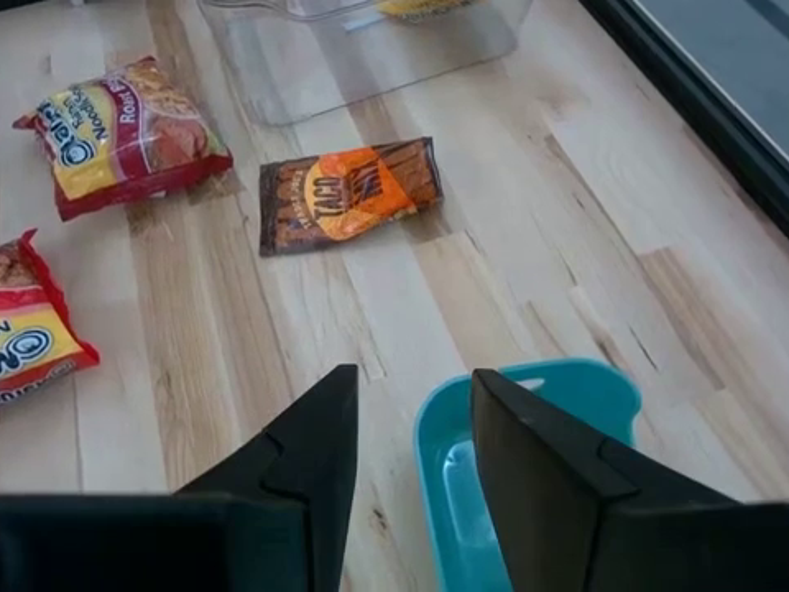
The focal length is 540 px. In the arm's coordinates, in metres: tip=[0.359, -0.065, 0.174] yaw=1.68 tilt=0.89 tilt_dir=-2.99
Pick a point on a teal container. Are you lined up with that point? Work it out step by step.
Teal container: at (462, 495)
Spot straight below the gripper: (405, 519)
Gap right in the image ≈ 0.029 m
Gap up in the image ≈ 0.011 m
Image right, in the arm's axes = (cos(yaw), sin(yaw)) = (cos(1.68), sin(1.68)) = (-0.109, 0.994)
Image up, in the arm's axes = (-sin(yaw), cos(yaw)) = (-0.994, -0.109)
Move = gap right * image right + gap up * image up = 0.029 * (-0.109, 0.994) + 0.011 * (-0.994, -0.109) = (-0.014, 0.028) m
Target = tip + move = (0.359, -0.065) + (-0.014, 0.028) = (0.345, -0.037) m
Length of the move = sqrt((-0.014)^2 + 0.028^2) = 0.031 m
Lined up (within 0.02 m)? 0.031 >= 0.02, so no
